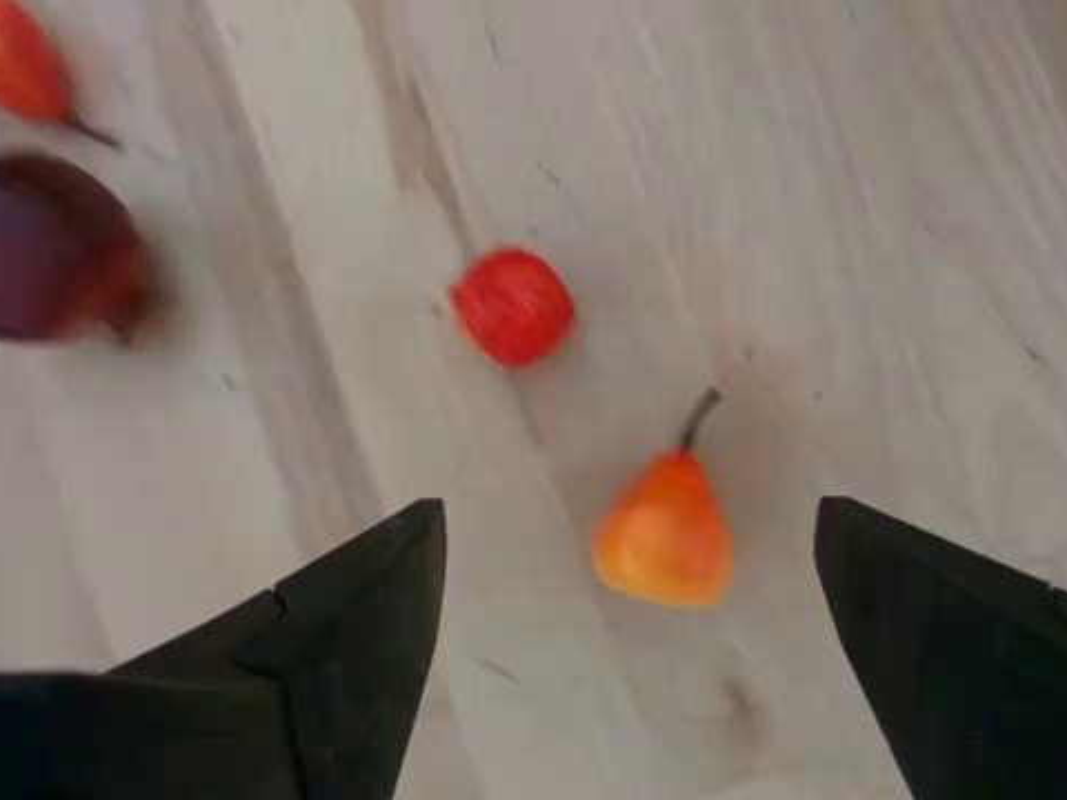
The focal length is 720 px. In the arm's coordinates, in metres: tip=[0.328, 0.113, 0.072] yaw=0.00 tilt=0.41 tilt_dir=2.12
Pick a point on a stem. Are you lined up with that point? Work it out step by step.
Stem: pixel (712, 398)
Where the gripper would land: (660, 481)
Error right in the image: about 0.011 m
Error up in the image: about 0.019 m
Image right, in the arm's axes = (cos(yaw), sin(yaw)) = (cos(0.00), sin(0.00)) = (1.000, 0.000)
Image up, in the arm's axes = (-sin(yaw), cos(yaw)) = (0.000, 1.000)
Move = error right * image right + error up * image up = 0.011 * (1.000, 0.000) + 0.019 * (0.000, 1.000) = (0.011, 0.019) m
New position = tip + move = (0.328, 0.113) + (0.011, 0.019) = (0.339, 0.132) m
Distance to move = sqrt(0.011^2 + 0.019^2) = 0.022 m
Lined up (within 0.02 m)? 0.022 >= 0.02, so no
